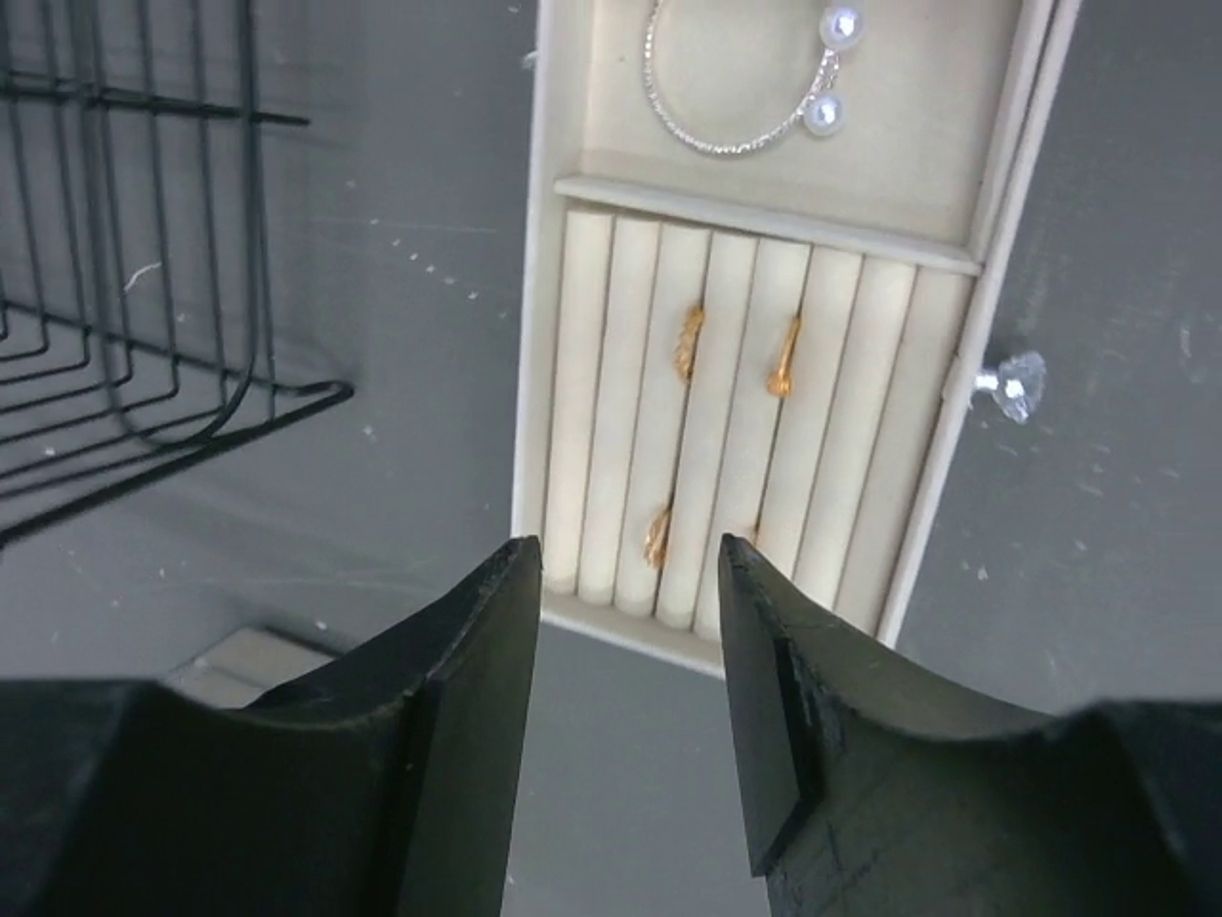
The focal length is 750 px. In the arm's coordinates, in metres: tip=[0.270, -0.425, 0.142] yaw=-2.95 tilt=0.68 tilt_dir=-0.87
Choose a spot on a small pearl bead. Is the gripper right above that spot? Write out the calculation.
Small pearl bead: at (842, 39)
Where the gripper would land: (743, 437)
Offset right in the image: about 0.023 m
Offset up in the image: about 0.112 m
Image right, in the arm's axes = (cos(yaw), sin(yaw)) = (cos(-2.95), sin(-2.95)) = (-0.982, -0.190)
Image up, in the arm's axes = (-sin(yaw), cos(yaw)) = (0.190, -0.982)
Move = offset right * image right + offset up * image up = 0.023 * (-0.982, -0.190) + 0.112 * (0.190, -0.982) = (-0.001, -0.114) m
New position = tip + move = (0.270, -0.425) + (-0.001, -0.114) = (0.269, -0.539) m
Length of the move = sqrt((-0.001)^2 + (-0.114)^2) = 0.114 m
Lined up (within 0.02 m)? 0.114 >= 0.02, so no
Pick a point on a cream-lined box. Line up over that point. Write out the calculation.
Cream-lined box: at (837, 262)
Where the gripper would land: (743, 437)
Offset right in the image: about 0.026 m
Offset up in the image: about 0.053 m
Image right, in the arm's axes = (cos(yaw), sin(yaw)) = (cos(-2.95), sin(-2.95)) = (-0.982, -0.190)
Image up, in the arm's axes = (-sin(yaw), cos(yaw)) = (0.190, -0.982)
Move = offset right * image right + offset up * image up = 0.026 * (-0.982, -0.190) + 0.053 * (0.190, -0.982) = (-0.015, -0.057) m
New position = tip + move = (0.270, -0.425) + (-0.015, -0.057) = (0.255, -0.482) m
Length of the move = sqrt((-0.015)^2 + (-0.057)^2) = 0.059 m
Lined up to begin with (within 0.02 m)? 0.059 >= 0.02, so no
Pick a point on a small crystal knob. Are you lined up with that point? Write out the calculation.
Small crystal knob: at (1016, 383)
Where the gripper would land: (743, 437)
Offset right in the image: about 0.077 m
Offset up in the image: about 0.020 m
Image right, in the arm's axes = (cos(yaw), sin(yaw)) = (cos(-2.95), sin(-2.95)) = (-0.982, -0.190)
Image up, in the arm's axes = (-sin(yaw), cos(yaw)) = (0.190, -0.982)
Move = offset right * image right + offset up * image up = 0.077 * (-0.982, -0.190) + 0.020 * (0.190, -0.982) = (-0.072, -0.034) m
New position = tip + move = (0.270, -0.425) + (-0.072, -0.034) = (0.198, -0.459) m
Length of the move = sqrt((-0.072)^2 + (-0.034)^2) = 0.080 m
Lined up (within 0.02 m)? 0.080 >= 0.02, so no
